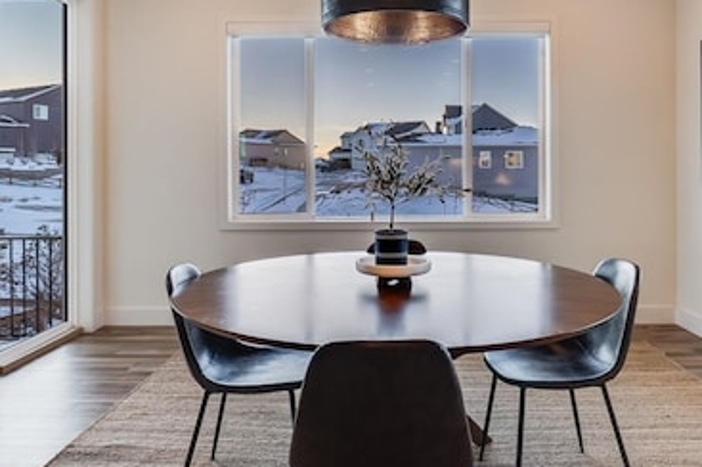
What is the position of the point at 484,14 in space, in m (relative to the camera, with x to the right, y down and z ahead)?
(0.97, -1.58, 3.98)

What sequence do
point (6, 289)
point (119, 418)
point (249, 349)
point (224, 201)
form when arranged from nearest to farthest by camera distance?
point (249, 349) < point (119, 418) < point (6, 289) < point (224, 201)

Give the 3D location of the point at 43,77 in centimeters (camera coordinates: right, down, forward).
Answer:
(-199, -103, 385)

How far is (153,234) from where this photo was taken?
434 centimetres

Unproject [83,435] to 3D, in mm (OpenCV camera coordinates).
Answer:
(-1134, 851, 2651)

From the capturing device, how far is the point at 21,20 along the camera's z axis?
3612 millimetres

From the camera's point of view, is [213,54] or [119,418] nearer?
[119,418]

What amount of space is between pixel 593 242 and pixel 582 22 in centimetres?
159

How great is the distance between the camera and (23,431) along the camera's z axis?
2723 millimetres

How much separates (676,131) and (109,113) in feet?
13.5

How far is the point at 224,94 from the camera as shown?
4197mm

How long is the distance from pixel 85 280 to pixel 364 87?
241 cm

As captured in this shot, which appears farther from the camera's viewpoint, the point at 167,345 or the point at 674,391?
the point at 167,345

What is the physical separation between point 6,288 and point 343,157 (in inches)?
89.1

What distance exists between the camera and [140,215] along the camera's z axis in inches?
171

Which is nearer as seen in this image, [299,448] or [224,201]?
[299,448]

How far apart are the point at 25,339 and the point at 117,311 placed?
0.71 metres

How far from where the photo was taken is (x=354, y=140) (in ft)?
14.0

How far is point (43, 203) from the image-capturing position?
12.9 ft

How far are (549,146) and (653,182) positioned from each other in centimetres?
80

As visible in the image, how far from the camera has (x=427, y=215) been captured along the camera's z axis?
13.8 feet

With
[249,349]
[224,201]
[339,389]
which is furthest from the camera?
[224,201]

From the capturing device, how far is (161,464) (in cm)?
238
